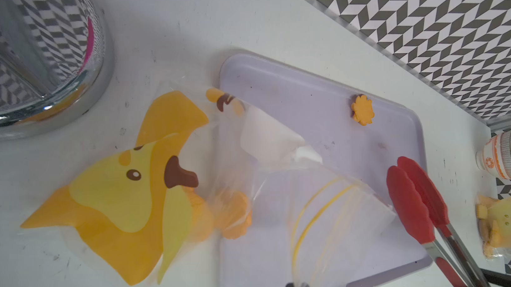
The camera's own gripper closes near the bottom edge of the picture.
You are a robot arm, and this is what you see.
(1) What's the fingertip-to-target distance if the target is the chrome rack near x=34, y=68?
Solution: 21.5 centimetres
